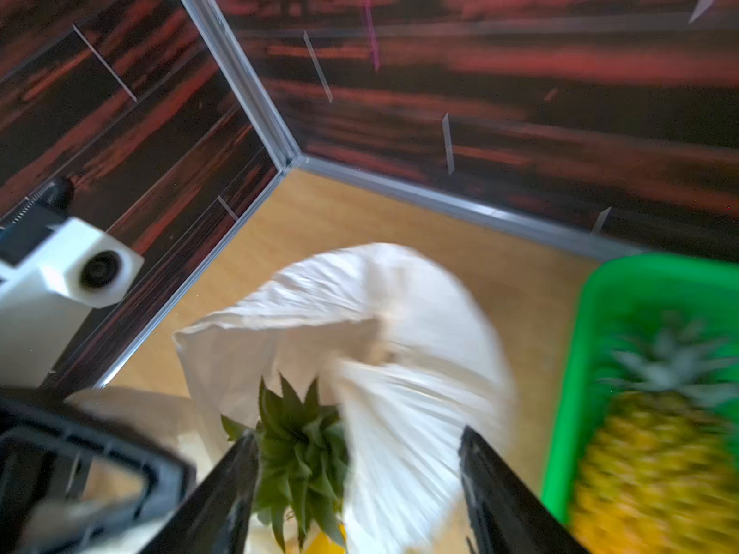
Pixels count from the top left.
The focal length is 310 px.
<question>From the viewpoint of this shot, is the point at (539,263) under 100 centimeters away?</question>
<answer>yes</answer>
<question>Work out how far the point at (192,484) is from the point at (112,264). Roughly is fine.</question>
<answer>roughly 10 centimeters</answer>
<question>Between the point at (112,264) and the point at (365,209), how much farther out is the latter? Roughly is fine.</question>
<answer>roughly 48 centimeters</answer>
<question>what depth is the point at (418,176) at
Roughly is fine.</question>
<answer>roughly 60 centimeters</answer>
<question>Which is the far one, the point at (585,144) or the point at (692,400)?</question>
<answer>the point at (585,144)</answer>
